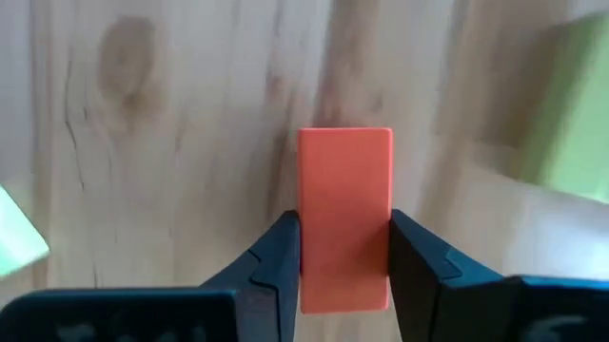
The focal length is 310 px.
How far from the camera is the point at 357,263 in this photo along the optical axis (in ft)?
0.319

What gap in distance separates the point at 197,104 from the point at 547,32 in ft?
0.442

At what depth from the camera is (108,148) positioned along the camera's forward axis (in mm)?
110

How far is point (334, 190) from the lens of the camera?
0.095 metres

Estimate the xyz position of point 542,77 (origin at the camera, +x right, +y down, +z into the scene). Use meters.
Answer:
(0.091, -0.037, 0.119)

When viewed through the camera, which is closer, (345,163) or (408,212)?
(345,163)

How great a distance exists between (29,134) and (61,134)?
0.010 m

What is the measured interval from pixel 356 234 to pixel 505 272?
0.081m

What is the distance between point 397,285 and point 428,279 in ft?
0.066

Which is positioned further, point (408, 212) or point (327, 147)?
point (408, 212)

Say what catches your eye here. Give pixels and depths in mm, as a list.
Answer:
- red block (344,218): 96 mm

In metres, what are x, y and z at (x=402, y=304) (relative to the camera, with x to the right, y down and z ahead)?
(0.025, 0.036, 0.083)

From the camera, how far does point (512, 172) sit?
124 mm

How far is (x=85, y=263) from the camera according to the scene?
11.5 cm

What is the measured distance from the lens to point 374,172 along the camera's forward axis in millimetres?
95

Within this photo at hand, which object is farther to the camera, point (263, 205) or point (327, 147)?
point (263, 205)

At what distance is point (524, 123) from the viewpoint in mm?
121

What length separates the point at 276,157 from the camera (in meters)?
0.115
